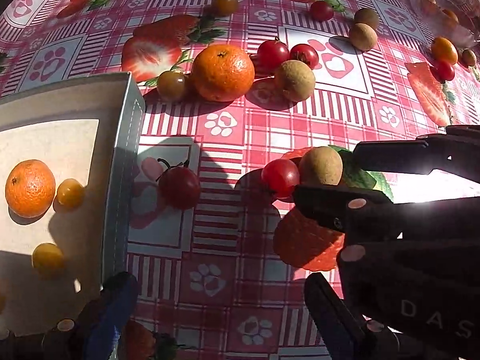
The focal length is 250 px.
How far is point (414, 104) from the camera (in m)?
0.153
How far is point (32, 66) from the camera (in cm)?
17.4
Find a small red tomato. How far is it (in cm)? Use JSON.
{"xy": [303, 52], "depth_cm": 13.9}
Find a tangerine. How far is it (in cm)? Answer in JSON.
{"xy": [222, 72], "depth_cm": 12.5}
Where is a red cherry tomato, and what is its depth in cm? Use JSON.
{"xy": [281, 174], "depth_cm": 12.5}
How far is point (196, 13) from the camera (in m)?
0.174
